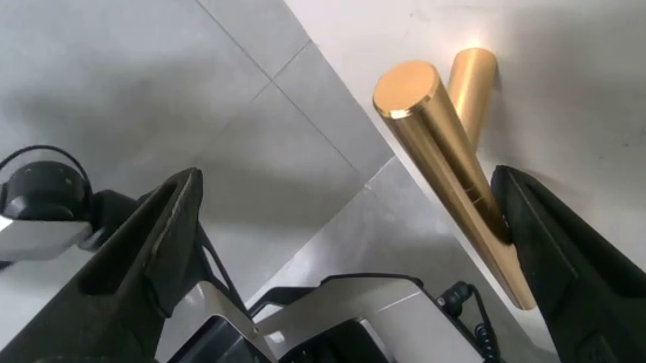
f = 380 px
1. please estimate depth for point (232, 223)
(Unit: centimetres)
Point (232, 223) appears at a camera distance of 84.0 cm.
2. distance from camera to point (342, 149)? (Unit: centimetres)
Seen from the camera, point (342, 149) lies at a depth of 84.0 cm.
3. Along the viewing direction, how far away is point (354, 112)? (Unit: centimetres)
The picture puts point (354, 112) at a depth of 79.5 cm.
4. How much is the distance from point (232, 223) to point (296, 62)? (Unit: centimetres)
Point (296, 62) lies at a distance from point (232, 223) of about 37.5 cm.
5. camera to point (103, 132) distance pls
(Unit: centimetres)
From where the picture was taken, point (103, 132) is about 60.5 cm away.
